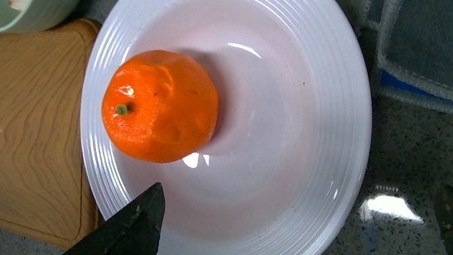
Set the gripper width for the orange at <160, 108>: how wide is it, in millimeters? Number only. 71
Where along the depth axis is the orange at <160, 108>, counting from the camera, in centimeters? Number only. 18.7
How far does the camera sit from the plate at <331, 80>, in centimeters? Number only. 17.0
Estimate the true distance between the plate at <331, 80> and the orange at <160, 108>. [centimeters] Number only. 9.7
